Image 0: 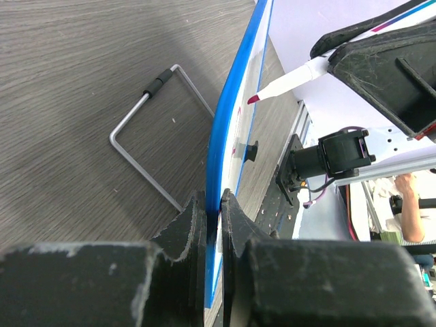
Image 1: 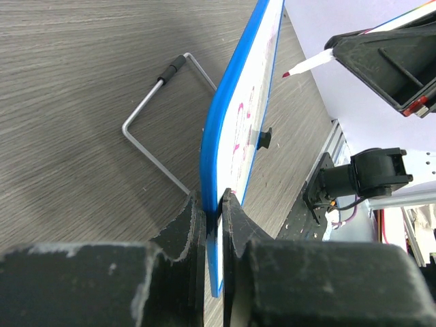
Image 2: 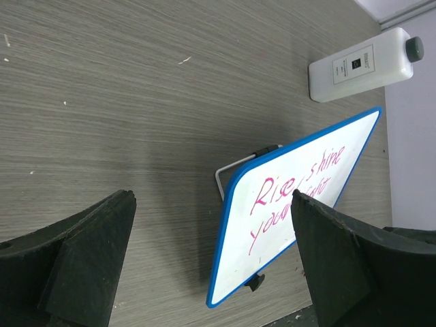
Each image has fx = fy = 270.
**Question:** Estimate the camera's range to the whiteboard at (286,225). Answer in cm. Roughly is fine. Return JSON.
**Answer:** {"answer_cm": 35}

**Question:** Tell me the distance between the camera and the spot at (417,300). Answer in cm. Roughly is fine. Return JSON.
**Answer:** {"answer_cm": 6}

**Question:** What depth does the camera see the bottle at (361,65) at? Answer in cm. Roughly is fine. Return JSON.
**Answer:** {"answer_cm": 44}

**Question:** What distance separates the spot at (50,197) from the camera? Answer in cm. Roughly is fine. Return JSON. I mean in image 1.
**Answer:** {"answer_cm": 18}

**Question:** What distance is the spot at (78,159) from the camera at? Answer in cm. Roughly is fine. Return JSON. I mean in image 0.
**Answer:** {"answer_cm": 20}

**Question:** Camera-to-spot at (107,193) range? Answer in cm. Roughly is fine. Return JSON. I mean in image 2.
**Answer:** {"answer_cm": 28}

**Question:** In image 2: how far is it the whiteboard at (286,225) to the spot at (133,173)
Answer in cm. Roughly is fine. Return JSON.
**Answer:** {"answer_cm": 20}

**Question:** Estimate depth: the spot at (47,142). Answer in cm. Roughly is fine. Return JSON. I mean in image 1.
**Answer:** {"answer_cm": 19}

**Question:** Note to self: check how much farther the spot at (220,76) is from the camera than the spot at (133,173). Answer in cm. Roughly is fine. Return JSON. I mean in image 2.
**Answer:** {"answer_cm": 9}

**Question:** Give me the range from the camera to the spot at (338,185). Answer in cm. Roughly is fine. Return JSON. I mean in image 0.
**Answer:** {"answer_cm": 86}

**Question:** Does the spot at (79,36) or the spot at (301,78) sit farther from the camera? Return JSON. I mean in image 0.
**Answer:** {"answer": "spot at (79,36)"}

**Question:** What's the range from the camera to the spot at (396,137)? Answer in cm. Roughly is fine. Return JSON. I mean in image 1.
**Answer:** {"answer_cm": 73}

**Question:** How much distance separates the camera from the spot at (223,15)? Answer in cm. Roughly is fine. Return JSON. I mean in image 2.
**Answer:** {"answer_cm": 40}

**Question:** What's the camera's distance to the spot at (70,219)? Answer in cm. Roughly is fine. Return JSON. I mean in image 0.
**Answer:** {"answer_cm": 19}

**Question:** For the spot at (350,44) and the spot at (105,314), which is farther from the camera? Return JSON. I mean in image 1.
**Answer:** {"answer": "spot at (350,44)"}

